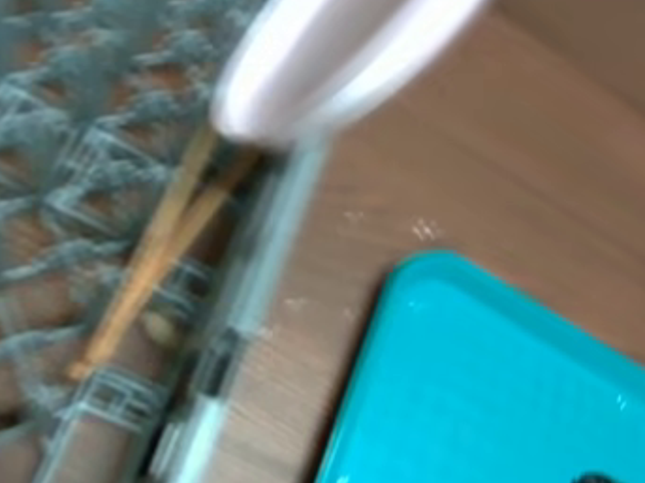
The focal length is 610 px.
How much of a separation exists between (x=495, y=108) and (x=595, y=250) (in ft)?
0.460

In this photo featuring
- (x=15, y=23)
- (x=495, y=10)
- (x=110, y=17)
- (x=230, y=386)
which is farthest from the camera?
(x=495, y=10)

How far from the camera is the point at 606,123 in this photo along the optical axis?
0.576 meters

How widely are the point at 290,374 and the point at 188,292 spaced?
78mm

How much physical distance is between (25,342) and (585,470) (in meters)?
0.361

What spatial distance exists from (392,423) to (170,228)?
0.575 ft

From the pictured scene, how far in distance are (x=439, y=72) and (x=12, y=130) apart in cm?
33.1

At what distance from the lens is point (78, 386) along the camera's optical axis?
0.956ft

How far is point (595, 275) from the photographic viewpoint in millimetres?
494

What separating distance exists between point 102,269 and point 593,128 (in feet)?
1.464

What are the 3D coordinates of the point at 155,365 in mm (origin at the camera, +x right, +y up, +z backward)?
(-87, -64, -308)

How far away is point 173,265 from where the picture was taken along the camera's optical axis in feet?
1.066

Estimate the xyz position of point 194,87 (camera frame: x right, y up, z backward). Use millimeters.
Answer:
(-81, 97, -386)

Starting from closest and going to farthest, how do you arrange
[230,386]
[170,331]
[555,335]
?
[230,386], [170,331], [555,335]

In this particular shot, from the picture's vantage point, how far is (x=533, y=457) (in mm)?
398

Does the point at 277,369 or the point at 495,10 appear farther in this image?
the point at 495,10

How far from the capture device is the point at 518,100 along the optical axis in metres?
0.536

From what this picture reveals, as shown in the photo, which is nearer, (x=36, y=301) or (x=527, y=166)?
(x=36, y=301)

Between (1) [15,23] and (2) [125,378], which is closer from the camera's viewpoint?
(2) [125,378]

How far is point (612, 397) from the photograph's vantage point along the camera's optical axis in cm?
44.7

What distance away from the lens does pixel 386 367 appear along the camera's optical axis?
377mm

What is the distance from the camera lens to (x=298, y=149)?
289 millimetres

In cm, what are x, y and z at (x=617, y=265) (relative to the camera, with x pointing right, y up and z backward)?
(23.6, -2.1, -50.9)
